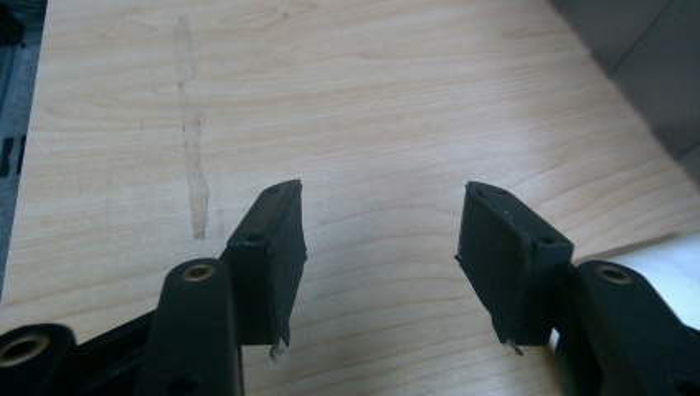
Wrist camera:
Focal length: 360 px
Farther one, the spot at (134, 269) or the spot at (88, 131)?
the spot at (88, 131)
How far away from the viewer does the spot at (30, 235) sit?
15.8 centimeters
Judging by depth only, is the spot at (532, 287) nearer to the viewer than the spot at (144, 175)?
yes
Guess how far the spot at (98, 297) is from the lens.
14.7 centimeters
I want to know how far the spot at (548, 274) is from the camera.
7.4 centimeters
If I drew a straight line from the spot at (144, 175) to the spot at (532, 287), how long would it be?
17.2 centimeters
